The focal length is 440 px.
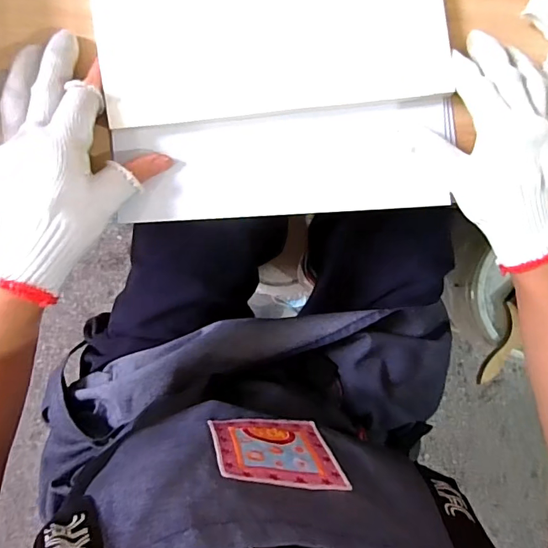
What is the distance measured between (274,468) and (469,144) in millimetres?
266

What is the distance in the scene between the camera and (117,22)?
325 mm

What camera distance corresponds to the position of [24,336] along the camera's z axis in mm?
312

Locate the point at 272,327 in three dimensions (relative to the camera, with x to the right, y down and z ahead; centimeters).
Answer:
(0.0, 5.2, 45.3)

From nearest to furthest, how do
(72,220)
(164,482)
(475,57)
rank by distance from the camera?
1. (164,482)
2. (72,220)
3. (475,57)

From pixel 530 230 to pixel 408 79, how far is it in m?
0.151

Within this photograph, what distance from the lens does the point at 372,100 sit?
35.3 cm

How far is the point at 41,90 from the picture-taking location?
0.308 m

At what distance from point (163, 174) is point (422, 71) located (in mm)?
220

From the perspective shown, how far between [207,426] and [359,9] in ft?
1.133

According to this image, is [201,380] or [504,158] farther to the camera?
[201,380]

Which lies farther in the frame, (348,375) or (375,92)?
(348,375)

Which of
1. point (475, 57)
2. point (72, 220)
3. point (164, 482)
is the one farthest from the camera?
point (475, 57)

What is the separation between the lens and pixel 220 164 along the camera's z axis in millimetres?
348

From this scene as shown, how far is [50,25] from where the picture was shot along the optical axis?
0.331 m

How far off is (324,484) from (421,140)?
10.09 inches

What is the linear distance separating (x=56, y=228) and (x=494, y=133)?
31.4cm

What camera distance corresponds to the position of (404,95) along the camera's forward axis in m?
0.342

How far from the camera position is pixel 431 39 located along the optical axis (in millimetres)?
334

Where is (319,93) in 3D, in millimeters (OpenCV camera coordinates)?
(39, -152, 361)

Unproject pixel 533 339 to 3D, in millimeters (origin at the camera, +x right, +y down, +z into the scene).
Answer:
(206, 51, 343)

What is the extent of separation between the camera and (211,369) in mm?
448

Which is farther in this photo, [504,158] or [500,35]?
[500,35]
